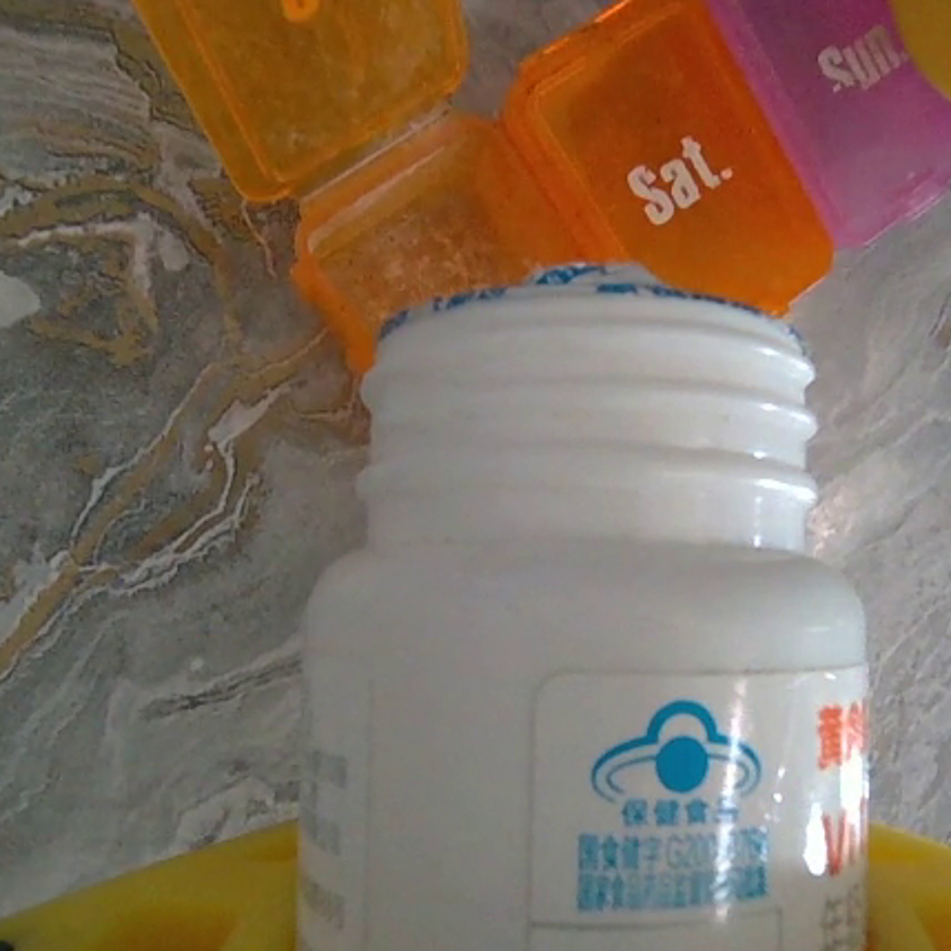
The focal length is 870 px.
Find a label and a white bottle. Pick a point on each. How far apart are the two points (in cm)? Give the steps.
Label: pixel (699, 799), depth ≈ 5.4 cm
White bottle: pixel (586, 659), depth ≈ 5.3 cm
Offset in the image plane ≈ 1.1 cm
Depth offset = 5.4 - 5.3 = 0.1 cm
Straight-line distance = √(offset in the image plane² + depth offset²) = √(1.1² + 0.1²) = 1.1 cm
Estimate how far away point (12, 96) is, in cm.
10.1
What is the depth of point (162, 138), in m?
0.106
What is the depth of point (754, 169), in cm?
10.5
